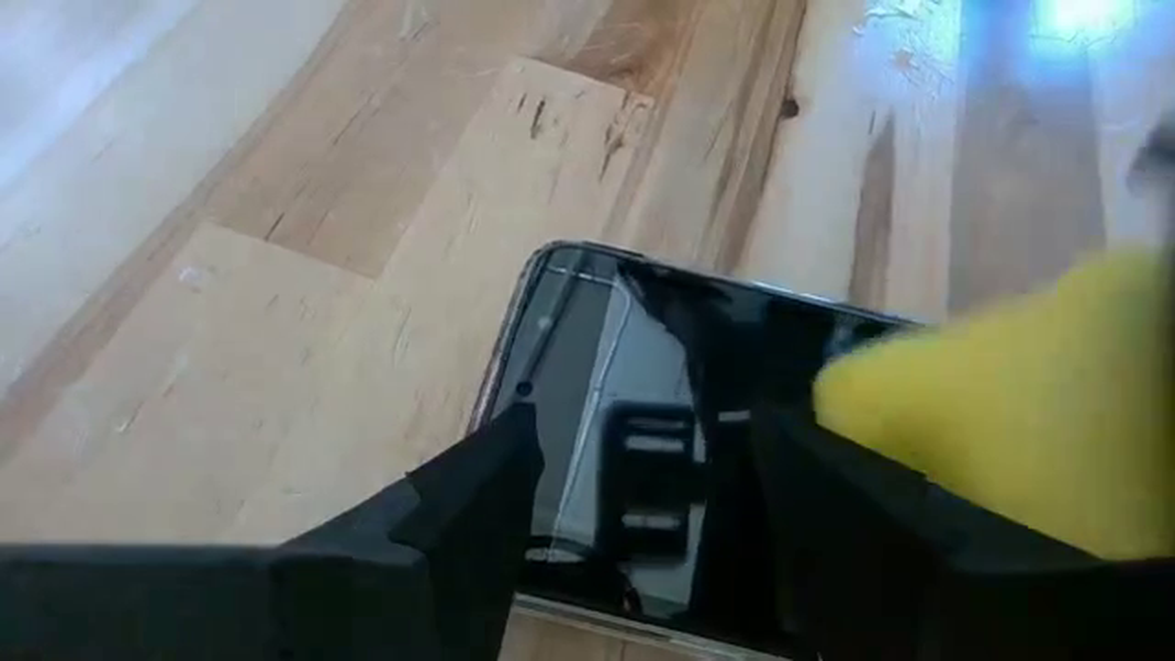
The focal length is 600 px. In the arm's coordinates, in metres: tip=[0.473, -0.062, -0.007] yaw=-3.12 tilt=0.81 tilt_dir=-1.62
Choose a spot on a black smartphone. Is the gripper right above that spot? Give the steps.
Black smartphone: at (606, 358)
Where the gripper would land: (648, 441)
Gap right in the picture ≈ -0.008 m
Gap up in the picture ≈ 0.015 m
Picture right, in the arm's axes = (cos(yaw), sin(yaw)) = (cos(-3.12), sin(-3.12)) = (-1.000, -0.022)
Picture up, in the arm's axes = (-sin(yaw), cos(yaw)) = (0.022, -1.000)
Move = gap right × picture right + gap up × picture up = -0.008 × (-1.000, -0.022) + 0.015 × (0.022, -1.000) = (0.008, -0.015) m
Goal = tip + move = (0.473, -0.062) + (0.008, -0.015) = (0.481, -0.077) m
Length of the move = √(0.008² + (-0.015)²) = 0.017 m
Lined up (within 0.02 m)? 0.017 < 0.02, so yes
